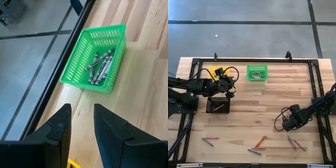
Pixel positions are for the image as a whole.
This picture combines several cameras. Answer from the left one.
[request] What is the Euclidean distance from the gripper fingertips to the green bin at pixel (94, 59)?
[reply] 11.2 inches
